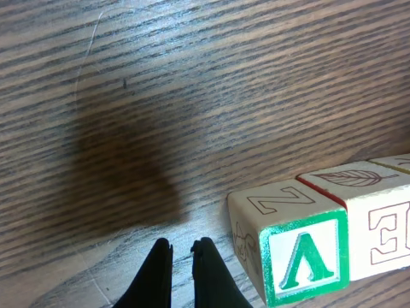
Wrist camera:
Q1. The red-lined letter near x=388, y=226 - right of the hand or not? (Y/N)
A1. Y

